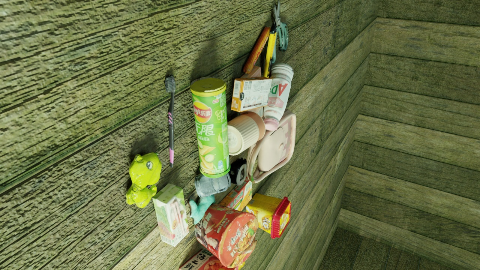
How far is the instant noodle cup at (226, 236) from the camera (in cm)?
85.2
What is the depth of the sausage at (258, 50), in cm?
88.2
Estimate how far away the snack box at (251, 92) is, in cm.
85.3
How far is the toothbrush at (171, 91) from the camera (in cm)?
65.1
